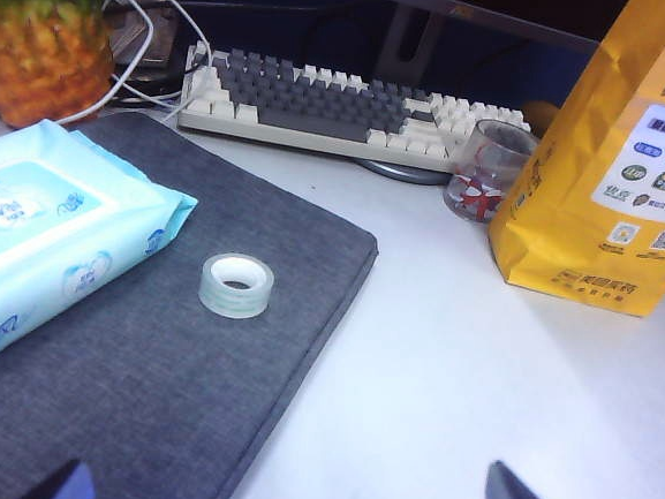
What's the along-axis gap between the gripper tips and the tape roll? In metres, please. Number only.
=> 0.232
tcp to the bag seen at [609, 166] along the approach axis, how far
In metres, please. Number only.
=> 0.325
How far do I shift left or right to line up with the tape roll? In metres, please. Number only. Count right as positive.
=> -0.060
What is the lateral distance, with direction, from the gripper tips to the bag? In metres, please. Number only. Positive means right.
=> +0.216
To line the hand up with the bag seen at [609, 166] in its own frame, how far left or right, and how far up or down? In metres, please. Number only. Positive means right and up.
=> [+0.216, -0.055]
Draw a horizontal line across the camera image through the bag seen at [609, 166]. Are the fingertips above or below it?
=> below
